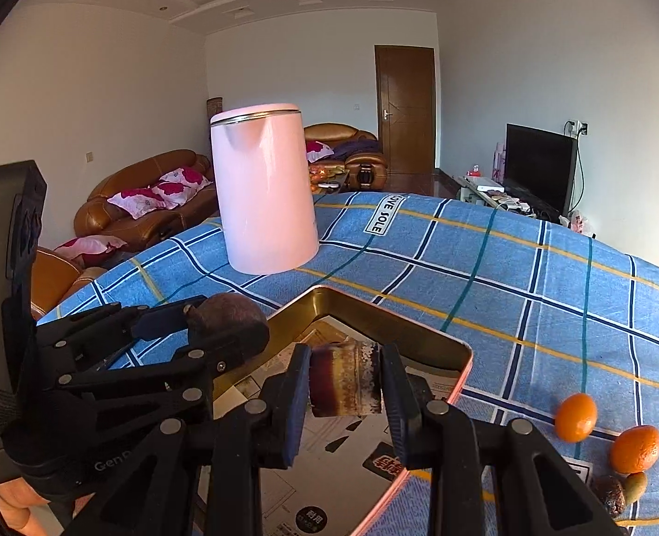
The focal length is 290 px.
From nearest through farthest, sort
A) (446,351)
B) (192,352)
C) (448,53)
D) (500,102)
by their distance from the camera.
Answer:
1. (192,352)
2. (446,351)
3. (500,102)
4. (448,53)

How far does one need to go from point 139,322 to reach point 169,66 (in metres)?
4.272

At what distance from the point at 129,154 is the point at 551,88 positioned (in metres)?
3.872

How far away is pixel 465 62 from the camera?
2.348 m

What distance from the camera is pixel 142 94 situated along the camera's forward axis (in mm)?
2392

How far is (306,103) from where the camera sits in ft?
11.980

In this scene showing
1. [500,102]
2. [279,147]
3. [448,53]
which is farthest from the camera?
[448,53]

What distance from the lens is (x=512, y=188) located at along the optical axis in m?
1.651

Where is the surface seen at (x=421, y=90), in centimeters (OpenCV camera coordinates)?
(131.7, -263.5, 348.3)

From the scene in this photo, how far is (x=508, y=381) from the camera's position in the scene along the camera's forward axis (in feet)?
0.618

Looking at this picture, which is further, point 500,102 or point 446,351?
point 500,102

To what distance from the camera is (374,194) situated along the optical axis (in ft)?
1.509

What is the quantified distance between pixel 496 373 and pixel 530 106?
2.201 meters

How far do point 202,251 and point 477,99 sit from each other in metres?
3.117

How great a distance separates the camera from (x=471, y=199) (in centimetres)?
200.1

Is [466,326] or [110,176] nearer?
[466,326]

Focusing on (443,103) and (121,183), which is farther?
(443,103)

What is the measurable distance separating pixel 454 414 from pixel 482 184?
2201 millimetres

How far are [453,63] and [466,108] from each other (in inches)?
31.13

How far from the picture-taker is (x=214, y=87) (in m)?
3.534

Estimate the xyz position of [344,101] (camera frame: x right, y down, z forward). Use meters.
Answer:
(0.184, -2.406, 3.619)

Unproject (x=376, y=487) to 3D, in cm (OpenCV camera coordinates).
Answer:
(2.7, 13.4, 13.5)

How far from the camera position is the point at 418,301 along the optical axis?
296 mm
